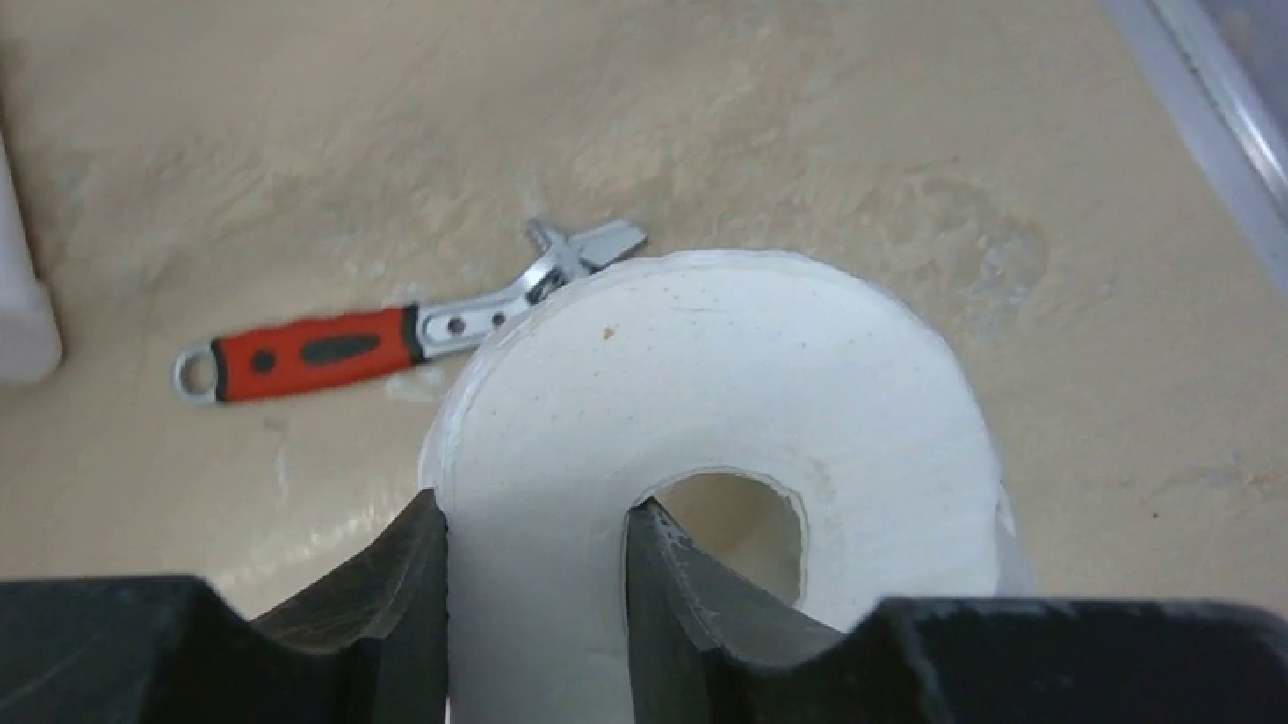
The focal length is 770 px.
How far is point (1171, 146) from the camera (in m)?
0.32
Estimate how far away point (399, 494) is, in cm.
36.3
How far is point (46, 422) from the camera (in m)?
0.40
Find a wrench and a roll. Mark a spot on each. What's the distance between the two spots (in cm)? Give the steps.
Wrench: pixel (317, 354), depth: about 36.2 cm
Roll: pixel (710, 362), depth: about 13.5 cm
Gap across the image: about 14.1 cm
Depth gap = 36.2 - 13.5 = 22.7 cm
Total distance = sqrt(gap across the image^2 + depth gap^2) = sqrt(14.1^2 + 22.7^2) = 26.7 cm
